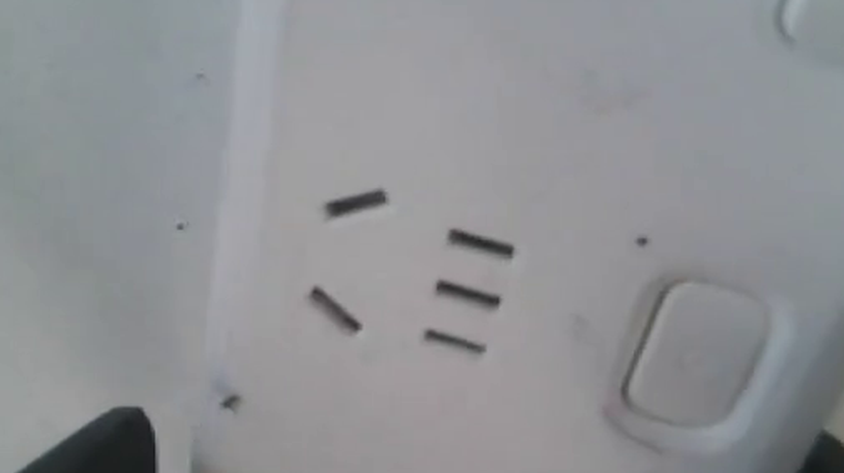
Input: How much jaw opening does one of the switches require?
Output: 1.2 cm
